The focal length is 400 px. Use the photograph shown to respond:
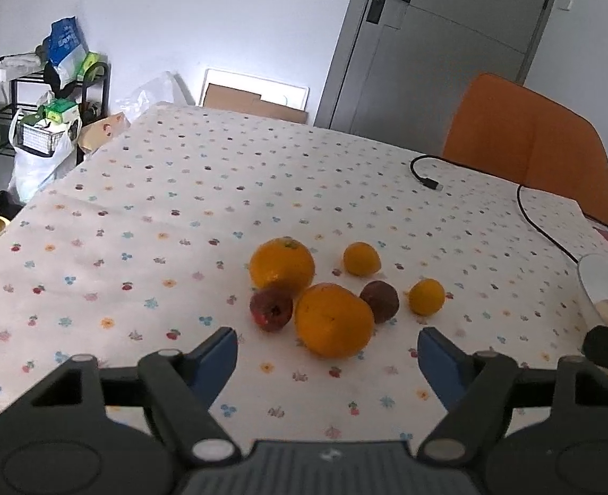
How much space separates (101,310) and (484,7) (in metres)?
1.821

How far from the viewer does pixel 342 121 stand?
5.556ft

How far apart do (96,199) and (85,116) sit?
1.553 metres

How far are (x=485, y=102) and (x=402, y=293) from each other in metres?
0.593

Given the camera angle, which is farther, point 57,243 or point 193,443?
point 57,243

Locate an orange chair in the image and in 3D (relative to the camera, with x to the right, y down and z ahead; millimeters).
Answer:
(531, 141), at (494, -233, 741)

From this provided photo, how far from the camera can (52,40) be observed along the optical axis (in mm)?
1235

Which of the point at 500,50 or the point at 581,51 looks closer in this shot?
the point at 581,51

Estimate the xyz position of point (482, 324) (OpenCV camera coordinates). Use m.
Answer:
(0.131, 0.057, 0.267)

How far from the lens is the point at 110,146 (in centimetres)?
35.5

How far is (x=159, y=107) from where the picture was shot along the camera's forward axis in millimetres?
485

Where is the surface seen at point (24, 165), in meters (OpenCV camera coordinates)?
(-1.154, -0.327, 1.300)

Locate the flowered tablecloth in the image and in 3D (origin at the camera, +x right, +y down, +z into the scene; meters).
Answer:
(148, 226), at (-0.112, -0.015, 0.271)

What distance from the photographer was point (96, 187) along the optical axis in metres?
0.293

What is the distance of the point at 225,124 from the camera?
0.475m

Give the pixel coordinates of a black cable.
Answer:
(549,237)

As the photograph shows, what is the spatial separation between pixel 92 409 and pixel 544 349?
0.297m

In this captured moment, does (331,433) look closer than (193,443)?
No

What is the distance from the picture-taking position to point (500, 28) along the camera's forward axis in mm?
1412

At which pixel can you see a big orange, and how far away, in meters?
[334, 320], 0.198 meters

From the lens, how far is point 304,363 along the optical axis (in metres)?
0.208

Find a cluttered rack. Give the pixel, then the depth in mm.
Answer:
(42,109), 1316 mm
